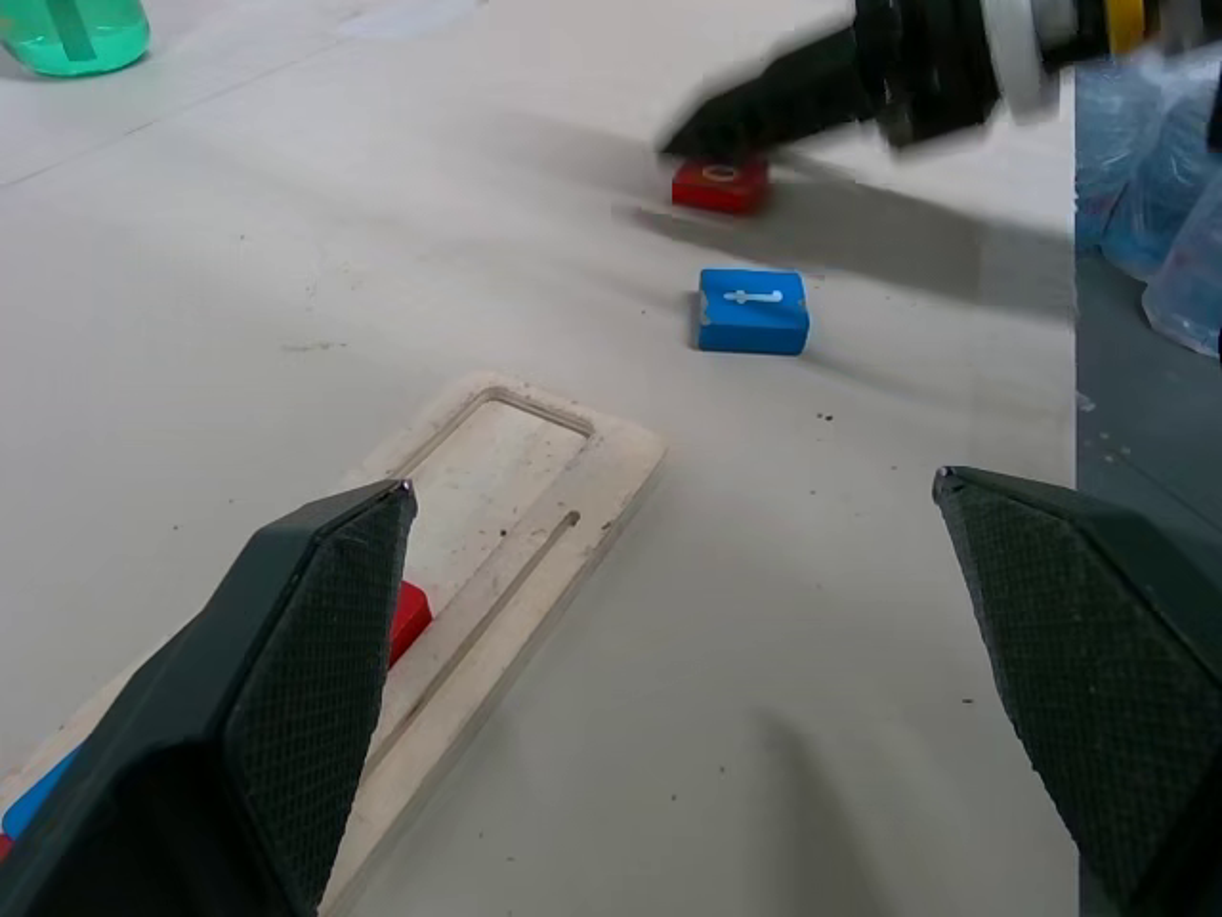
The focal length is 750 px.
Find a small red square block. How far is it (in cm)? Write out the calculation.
Location: (732, 190)
Opposite edges: (673, 186), (766, 186)
Apparent span = 766 - 673 = 93 px
Real span ≈ 3.5 cm
Distance = focal length · real span / apparent span = 750 · 3.5 / 93 = 28.2 cm
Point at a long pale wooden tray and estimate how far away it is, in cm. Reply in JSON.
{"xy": [527, 478], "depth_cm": 18.0}
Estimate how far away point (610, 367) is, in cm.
21.3
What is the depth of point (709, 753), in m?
0.134
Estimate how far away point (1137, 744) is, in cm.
6.5
